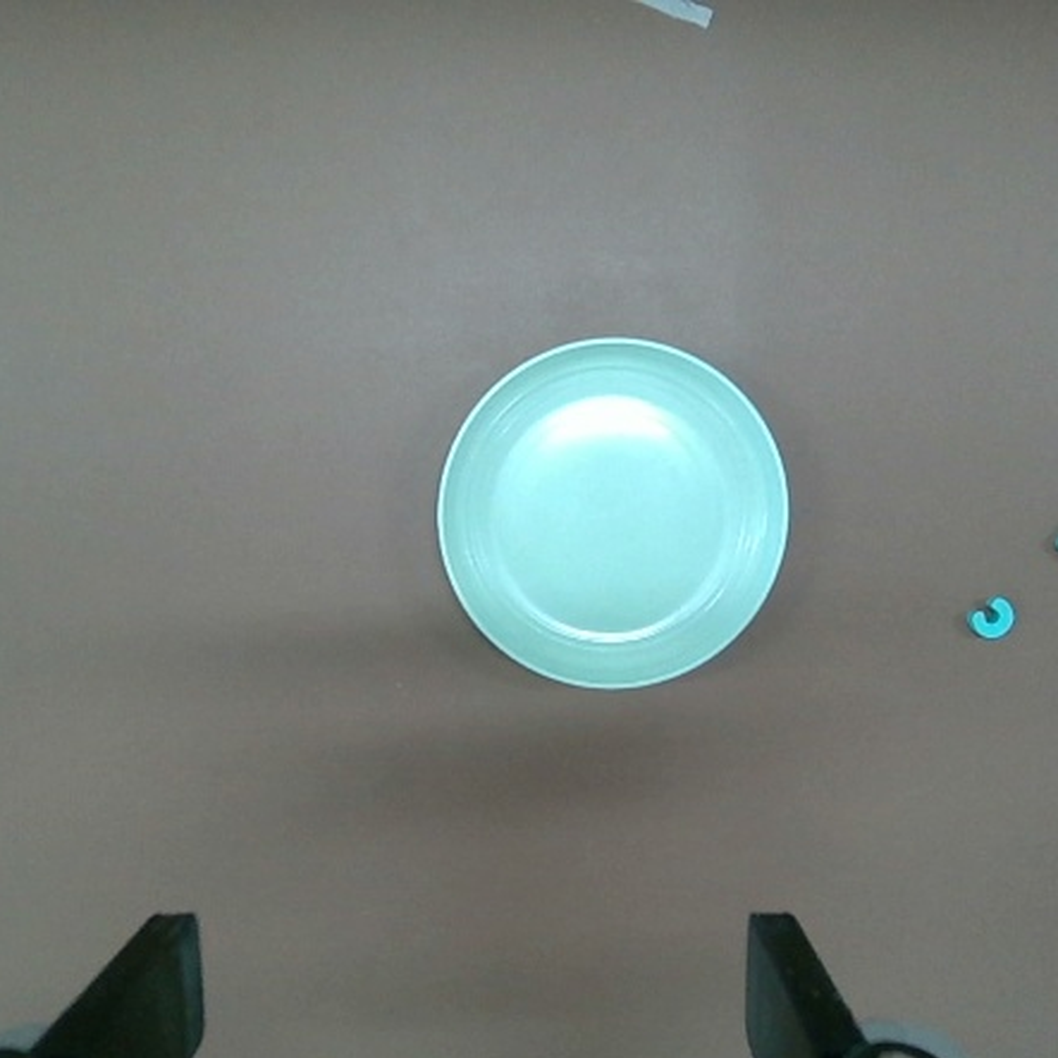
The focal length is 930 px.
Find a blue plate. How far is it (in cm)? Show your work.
Location: (614, 488)
Edges: (438, 513), (786, 513)
Apparent size = 786 - 438 = 348 px
True size ≈ 19.6 cm
Depth = focal length * true size / apparent size = 930 * 19.6 / 348 = 52.4 cm
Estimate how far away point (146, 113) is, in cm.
50.6
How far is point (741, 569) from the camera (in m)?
0.54
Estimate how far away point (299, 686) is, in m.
0.56
